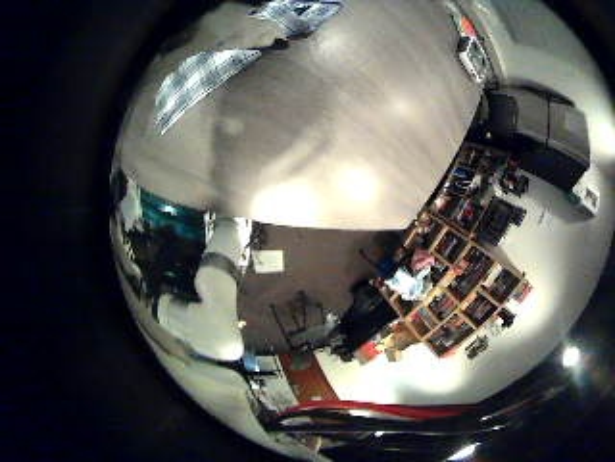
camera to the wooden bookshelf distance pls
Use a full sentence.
Along the camera's viewing axis, the wooden bookshelf is 1.409 m out.

